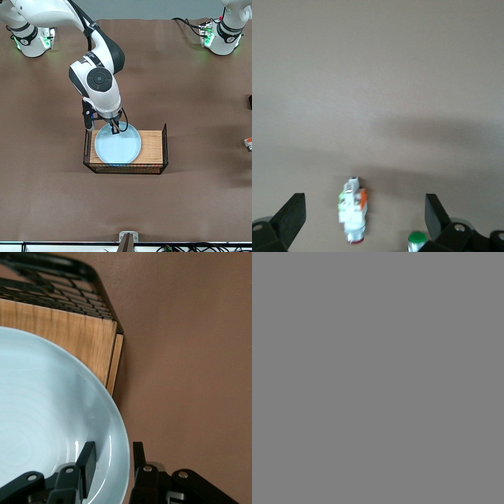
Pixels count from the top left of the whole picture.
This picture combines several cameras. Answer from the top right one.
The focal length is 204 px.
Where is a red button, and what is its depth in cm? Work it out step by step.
Location: (353, 210)
Edges: (338, 211), (367, 209)
Span in pixels = √((367 - 338)² + (211 - 209)²) = 29 px
Actual span ≈ 3.9 cm
Distance from the camera = focal length · actual span / span in pixels = 204 · 3.9 / 29 = 27.4 cm
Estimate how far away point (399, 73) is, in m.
0.272
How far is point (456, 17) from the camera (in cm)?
26.0
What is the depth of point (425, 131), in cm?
27.2
